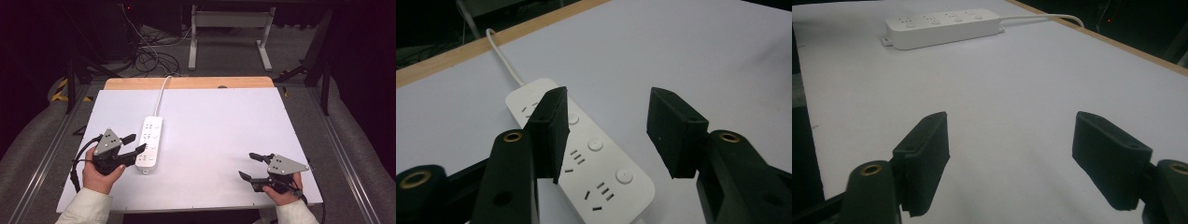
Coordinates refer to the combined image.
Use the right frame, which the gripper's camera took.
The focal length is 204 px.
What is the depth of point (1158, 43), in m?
1.40
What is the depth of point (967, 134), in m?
0.20
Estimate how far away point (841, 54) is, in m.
0.29
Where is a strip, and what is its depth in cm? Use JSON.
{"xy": [941, 25], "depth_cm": 33.3}
